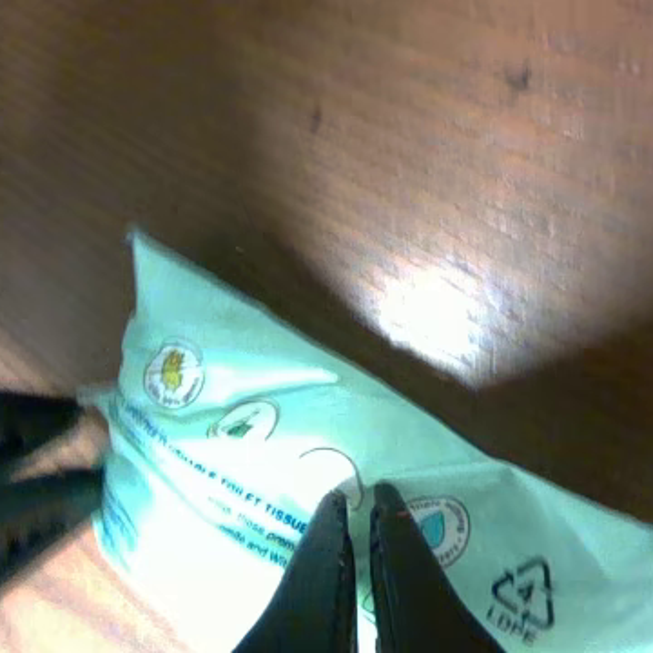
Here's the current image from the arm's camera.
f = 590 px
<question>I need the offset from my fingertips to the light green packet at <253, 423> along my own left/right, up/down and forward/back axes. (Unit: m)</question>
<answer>left: 0.018 m, up: 0.007 m, forward: 0.023 m</answer>
